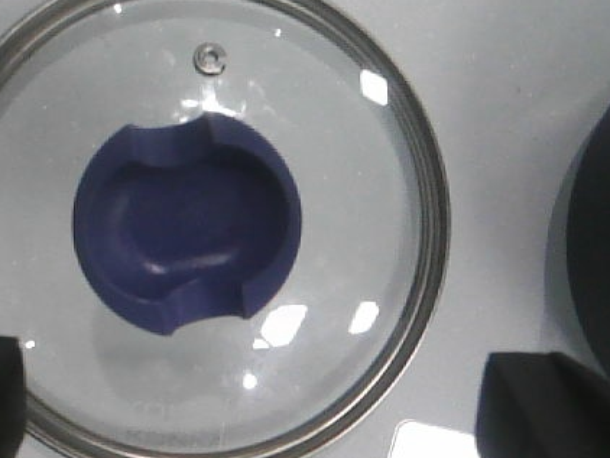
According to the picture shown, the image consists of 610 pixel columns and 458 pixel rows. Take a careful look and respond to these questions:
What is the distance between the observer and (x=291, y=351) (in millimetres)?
246

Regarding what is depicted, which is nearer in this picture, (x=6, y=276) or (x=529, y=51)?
(x=6, y=276)

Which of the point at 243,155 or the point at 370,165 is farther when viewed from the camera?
the point at 370,165

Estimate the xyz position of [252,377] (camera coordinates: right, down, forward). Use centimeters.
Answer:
(-1.8, 5.1, 24.4)

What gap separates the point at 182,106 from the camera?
24.1 cm

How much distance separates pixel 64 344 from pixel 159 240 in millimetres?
70

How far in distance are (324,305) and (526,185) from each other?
8.3 cm

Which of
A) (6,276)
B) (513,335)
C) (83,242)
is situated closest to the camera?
(83,242)

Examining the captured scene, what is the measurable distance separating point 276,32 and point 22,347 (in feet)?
0.453

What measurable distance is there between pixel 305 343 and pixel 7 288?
4.06 inches

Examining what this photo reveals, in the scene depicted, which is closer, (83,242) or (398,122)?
(83,242)

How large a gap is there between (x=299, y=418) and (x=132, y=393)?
0.058m

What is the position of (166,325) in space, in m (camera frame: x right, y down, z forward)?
(-0.036, 0.026, 0.185)

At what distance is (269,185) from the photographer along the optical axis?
192 millimetres

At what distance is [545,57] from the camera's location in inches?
10.10

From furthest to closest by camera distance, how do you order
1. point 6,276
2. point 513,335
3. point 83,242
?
1. point 513,335
2. point 6,276
3. point 83,242

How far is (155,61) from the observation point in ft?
0.788

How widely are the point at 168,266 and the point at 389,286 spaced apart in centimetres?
8.9

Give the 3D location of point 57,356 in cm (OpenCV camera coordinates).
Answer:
(-8.4, 4.3, 23.6)

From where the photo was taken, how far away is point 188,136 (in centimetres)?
19.0

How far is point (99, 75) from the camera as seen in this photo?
0.780 ft

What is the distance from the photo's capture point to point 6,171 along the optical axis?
234 millimetres

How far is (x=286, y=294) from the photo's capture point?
9.68 inches
